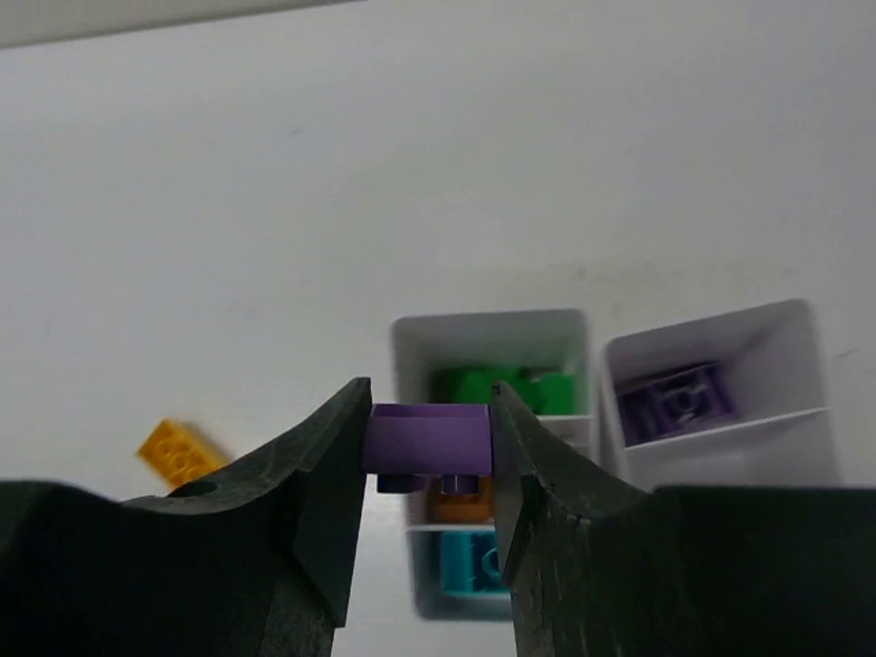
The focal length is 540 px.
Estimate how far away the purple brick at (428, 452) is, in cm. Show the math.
True size: about 1.9 cm
Edges: (428, 404), (428, 479)
Size in pixels = 479 - 404 = 75 px
Depth = focal length * true size / size in pixels = 540 * 1.9 / 75 = 13.7 cm
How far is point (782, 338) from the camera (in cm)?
26.6
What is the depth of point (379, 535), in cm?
35.4
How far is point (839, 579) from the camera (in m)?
0.031
